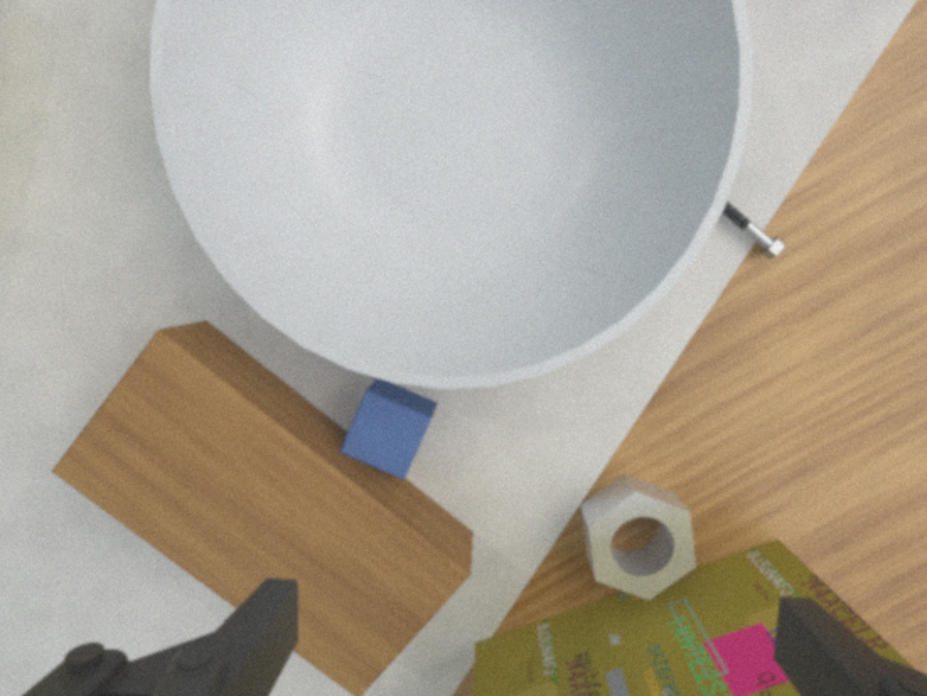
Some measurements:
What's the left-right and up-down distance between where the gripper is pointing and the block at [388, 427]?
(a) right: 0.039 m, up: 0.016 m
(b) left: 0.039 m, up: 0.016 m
(b) left: 0.039 m, up: 0.016 m
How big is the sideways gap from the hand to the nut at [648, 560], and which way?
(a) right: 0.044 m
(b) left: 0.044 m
(a) right: 0.044 m
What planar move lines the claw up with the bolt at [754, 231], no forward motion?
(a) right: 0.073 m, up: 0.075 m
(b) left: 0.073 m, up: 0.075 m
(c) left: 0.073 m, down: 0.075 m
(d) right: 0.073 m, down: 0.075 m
(a) right: 0.073 m, up: 0.075 m
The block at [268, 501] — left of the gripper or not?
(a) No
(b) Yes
(b) Yes
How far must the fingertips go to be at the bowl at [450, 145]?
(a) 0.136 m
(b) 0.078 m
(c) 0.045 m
(a) 0.136 m
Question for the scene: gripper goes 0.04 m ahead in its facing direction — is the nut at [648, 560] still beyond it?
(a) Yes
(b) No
(a) Yes
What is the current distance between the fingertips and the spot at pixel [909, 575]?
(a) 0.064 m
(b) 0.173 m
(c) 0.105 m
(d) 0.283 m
(b) 0.173 m
